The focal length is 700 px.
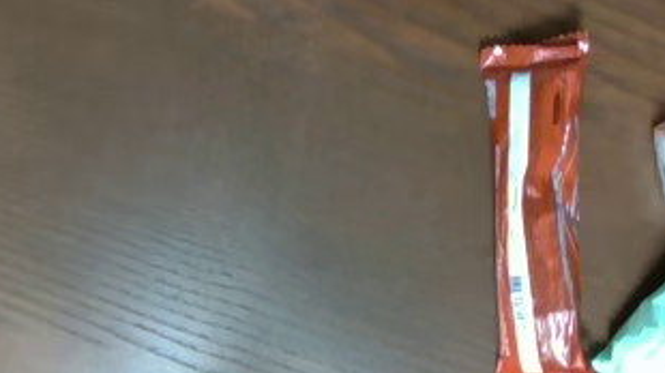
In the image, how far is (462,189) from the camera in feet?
1.17

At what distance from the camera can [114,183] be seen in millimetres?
353

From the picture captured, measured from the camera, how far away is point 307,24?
348 millimetres

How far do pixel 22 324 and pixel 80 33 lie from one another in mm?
153

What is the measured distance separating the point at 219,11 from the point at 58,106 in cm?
9.4

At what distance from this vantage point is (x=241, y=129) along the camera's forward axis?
1.155 feet

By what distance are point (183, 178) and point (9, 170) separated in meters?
0.09

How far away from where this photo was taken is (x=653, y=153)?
0.36 metres

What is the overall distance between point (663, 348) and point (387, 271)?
0.14 meters

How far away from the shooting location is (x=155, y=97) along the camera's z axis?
0.35 m

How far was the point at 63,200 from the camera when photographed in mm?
353

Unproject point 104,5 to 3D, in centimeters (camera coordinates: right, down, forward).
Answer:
(-11.4, -9.0, 34.4)

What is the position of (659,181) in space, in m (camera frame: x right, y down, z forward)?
(0.169, -0.003, 0.360)

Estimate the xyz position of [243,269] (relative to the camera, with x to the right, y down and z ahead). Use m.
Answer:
(-0.046, 0.042, 0.358)

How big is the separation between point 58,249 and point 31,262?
0.052 feet

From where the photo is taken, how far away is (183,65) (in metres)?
0.35

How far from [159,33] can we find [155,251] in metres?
0.11

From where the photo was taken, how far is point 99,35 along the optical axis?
1.134 ft
